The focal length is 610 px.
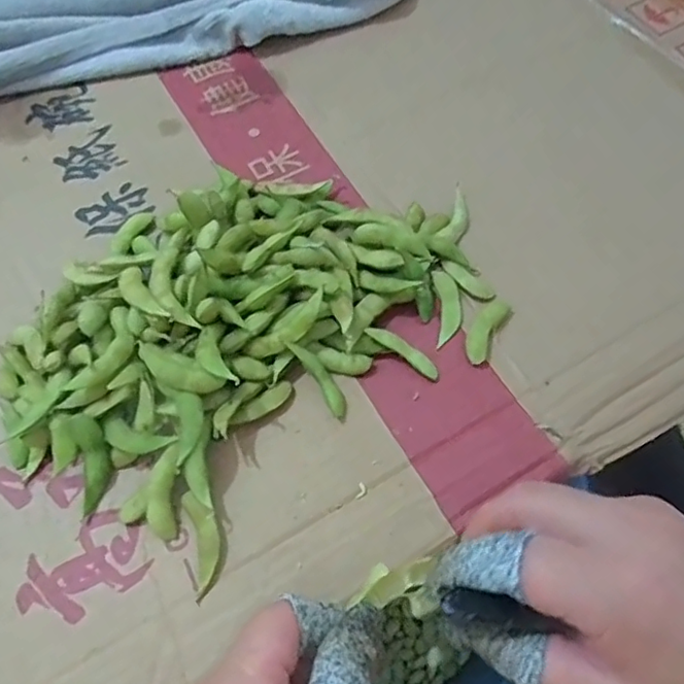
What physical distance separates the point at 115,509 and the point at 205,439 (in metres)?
0.05

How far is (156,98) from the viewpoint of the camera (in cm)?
40.9

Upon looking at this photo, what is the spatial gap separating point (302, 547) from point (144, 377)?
0.11m

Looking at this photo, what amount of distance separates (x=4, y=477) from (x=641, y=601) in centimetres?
28.3

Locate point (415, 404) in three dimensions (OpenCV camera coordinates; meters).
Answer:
(0.038, 0.032, 0.309)

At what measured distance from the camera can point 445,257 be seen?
0.34 metres

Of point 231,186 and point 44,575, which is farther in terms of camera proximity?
point 231,186

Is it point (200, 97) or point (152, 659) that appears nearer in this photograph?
point (152, 659)

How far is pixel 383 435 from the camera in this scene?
0.30 m

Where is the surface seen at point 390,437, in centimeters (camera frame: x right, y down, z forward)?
(2.4, 4.7, 30.2)

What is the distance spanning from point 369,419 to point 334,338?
0.05 metres

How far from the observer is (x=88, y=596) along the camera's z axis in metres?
0.27

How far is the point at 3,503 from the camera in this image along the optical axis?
0.29 m

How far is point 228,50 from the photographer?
16.72 inches

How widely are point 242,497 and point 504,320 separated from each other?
16.3 centimetres

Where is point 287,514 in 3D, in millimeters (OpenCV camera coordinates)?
(-26, 81, 287)

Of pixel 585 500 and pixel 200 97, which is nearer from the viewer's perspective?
pixel 585 500

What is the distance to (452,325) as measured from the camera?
0.33 metres

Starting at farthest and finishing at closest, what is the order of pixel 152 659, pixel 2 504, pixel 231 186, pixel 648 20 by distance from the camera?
pixel 648 20
pixel 231 186
pixel 2 504
pixel 152 659

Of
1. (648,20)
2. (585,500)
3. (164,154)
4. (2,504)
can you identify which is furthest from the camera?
(648,20)

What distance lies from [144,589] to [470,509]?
153 millimetres

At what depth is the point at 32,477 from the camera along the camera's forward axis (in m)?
0.30

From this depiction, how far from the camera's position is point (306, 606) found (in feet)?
0.77
